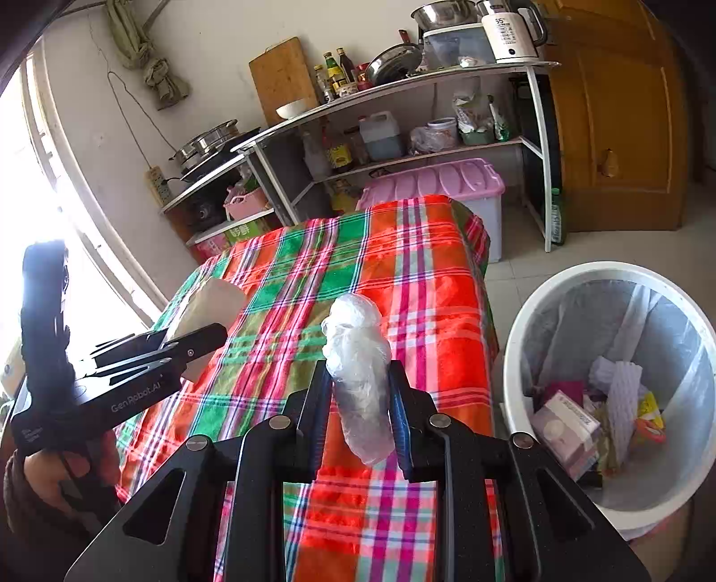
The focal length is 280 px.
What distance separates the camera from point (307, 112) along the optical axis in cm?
73.6

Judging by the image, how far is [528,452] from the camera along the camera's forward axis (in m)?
0.06

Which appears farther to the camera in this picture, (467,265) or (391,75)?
(391,75)

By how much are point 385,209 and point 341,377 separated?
1.145ft

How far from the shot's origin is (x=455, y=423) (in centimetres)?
7.4

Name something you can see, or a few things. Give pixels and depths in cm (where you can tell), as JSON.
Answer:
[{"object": "pink-lidded plastic storage box", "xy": [442, 183], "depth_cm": 88.1}, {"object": "window", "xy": [53, 215]}]

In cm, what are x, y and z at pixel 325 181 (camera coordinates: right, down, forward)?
(-14.6, -57.4, 122.4)

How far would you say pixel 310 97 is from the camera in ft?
3.28

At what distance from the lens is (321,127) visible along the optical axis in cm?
103.5

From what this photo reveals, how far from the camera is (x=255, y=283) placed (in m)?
0.41

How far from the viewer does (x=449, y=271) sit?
27.0cm

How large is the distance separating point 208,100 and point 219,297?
5.387 feet

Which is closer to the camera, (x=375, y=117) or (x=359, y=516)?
(x=359, y=516)

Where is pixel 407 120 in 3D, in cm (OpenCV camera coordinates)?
(23.0, -81.8, 104.0)

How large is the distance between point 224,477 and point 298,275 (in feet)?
1.08

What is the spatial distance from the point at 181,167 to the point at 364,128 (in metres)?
1.04

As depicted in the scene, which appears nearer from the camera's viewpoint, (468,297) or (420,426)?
(420,426)

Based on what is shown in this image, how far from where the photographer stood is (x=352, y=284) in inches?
12.23
